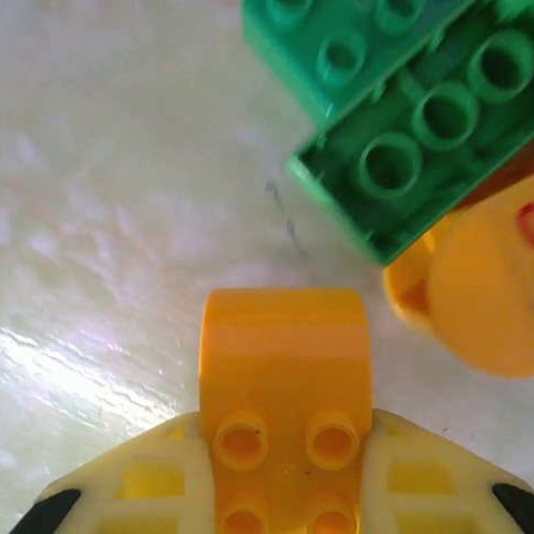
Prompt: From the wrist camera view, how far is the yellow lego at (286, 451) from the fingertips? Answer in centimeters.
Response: Approximately 1.4 centimeters.

